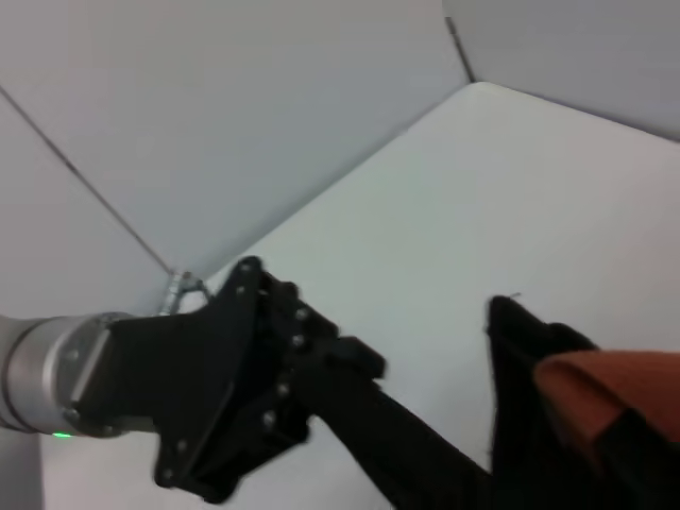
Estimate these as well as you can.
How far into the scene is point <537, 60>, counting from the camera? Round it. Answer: 0.60 meters
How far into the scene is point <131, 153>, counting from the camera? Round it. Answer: 0.60 meters
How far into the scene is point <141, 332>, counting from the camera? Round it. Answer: 0.21 meters
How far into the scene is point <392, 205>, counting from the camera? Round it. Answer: 0.63 meters
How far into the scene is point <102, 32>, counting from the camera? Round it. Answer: 0.55 meters
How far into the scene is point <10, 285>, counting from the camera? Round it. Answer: 0.60 meters
